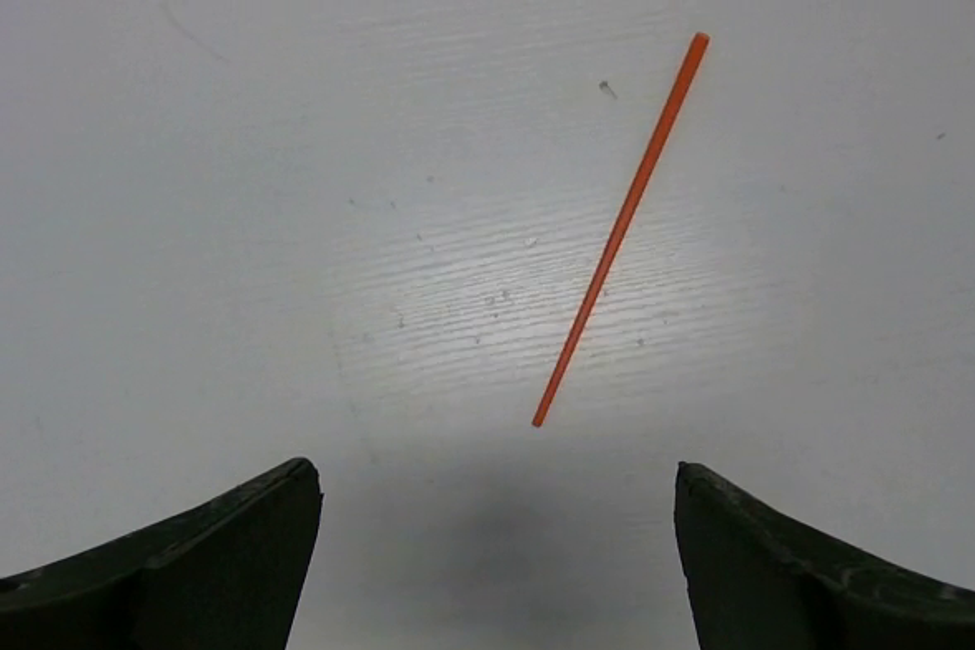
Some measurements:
| finger-to-red chopstick gap | 242 mm |
